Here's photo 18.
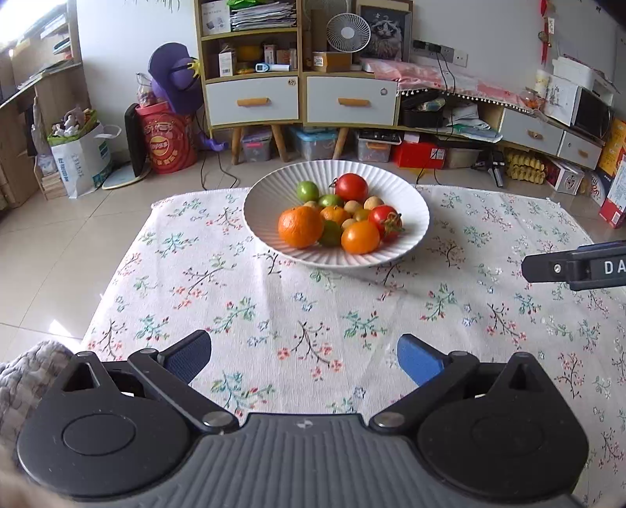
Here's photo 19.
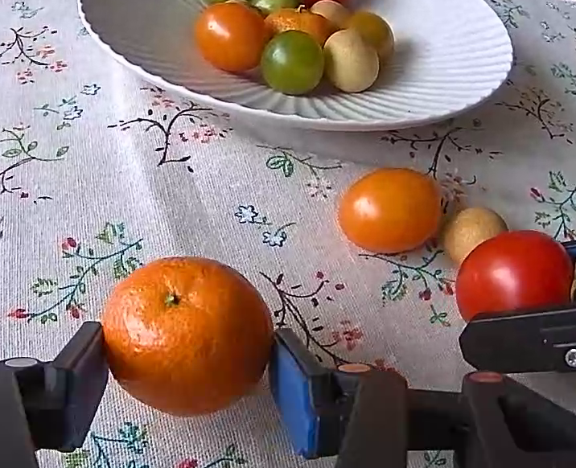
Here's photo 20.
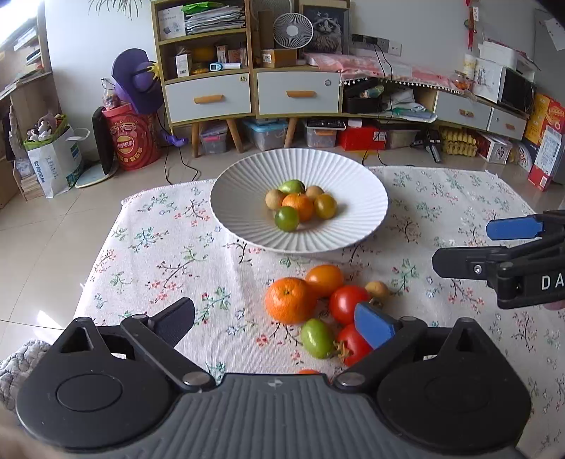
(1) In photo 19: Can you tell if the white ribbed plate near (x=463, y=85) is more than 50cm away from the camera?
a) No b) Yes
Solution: a)
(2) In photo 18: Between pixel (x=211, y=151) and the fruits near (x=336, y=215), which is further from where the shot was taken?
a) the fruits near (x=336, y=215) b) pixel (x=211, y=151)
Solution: b)
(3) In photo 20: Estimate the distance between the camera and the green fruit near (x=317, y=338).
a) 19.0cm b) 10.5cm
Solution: a)
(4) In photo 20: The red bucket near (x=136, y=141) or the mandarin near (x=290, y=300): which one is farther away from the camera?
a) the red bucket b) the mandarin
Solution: a)
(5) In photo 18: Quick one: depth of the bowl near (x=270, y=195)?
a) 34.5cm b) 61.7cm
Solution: a)
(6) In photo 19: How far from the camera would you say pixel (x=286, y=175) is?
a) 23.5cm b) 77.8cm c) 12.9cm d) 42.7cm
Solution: a)
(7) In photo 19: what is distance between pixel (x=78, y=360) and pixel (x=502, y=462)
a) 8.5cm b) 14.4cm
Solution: a)
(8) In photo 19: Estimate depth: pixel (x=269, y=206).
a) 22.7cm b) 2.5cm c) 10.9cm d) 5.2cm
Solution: a)
